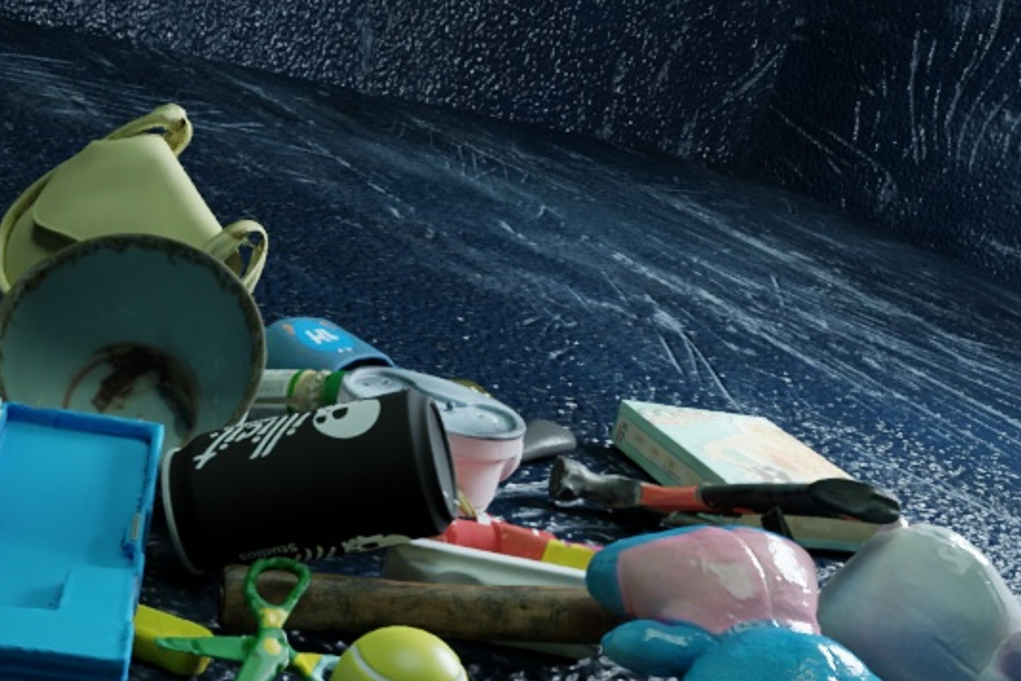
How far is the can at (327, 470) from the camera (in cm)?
94.2
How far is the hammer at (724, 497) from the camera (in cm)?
110.6
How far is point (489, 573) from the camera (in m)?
0.958
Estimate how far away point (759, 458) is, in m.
1.341
